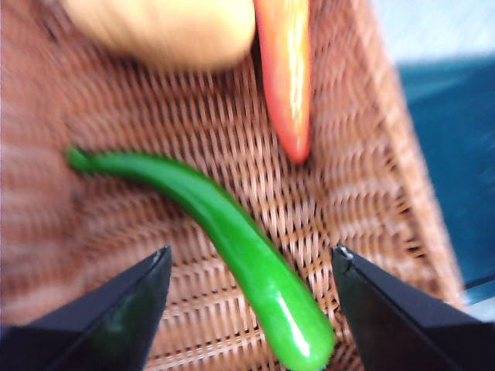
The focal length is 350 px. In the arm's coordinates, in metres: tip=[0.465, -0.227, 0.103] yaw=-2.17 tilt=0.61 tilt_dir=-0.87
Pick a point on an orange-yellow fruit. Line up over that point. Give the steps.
Orange-yellow fruit: at (162, 31)
Where the gripper would land: (237, 269)
Offset right in the picture: about -0.038 m
Offset up in the picture: about 0.110 m
Picture right, in the arm's axes = (cos(yaw), sin(yaw)) = (cos(-2.17), sin(-2.17)) = (-0.564, -0.826)
Picture up, in the arm's axes = (-sin(yaw), cos(yaw)) = (0.826, -0.564)
Move = offset right * picture right + offset up * picture up = -0.038 * (-0.564, -0.826) + 0.110 * (0.826, -0.564) = (0.112, -0.031) m
Goal = tip + move = (0.465, -0.227) + (0.112, -0.031) = (0.577, -0.258) m
Distance to move = sqrt(0.112^2 + (-0.031)^2) = 0.116 m
Lined up to begin with (within 0.02 m)? 0.116 >= 0.02, so no
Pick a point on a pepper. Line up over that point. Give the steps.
Pepper: at (233, 231)
Where the gripper would land: (237, 269)
Offset right in the picture: about -0.002 m
Offset up in the picture: about 0.018 m
Picture right, in the arm's axes = (cos(yaw), sin(yaw)) = (cos(-2.17), sin(-2.17)) = (-0.564, -0.826)
Picture up, in the arm's axes = (-sin(yaw), cos(yaw)) = (0.826, -0.564)
Move = offset right * picture right + offset up * picture up = -0.002 * (-0.564, -0.826) + 0.018 * (0.826, -0.564) = (0.016, -0.008) m
Goal = tip + move = (0.465, -0.227) + (0.016, -0.008) = (0.481, -0.235) m
Distance to move = sqrt(0.016^2 + (-0.008)^2) = 0.018 m
Lined up to begin with (within 0.02 m)? 0.018 < 0.02, so yes
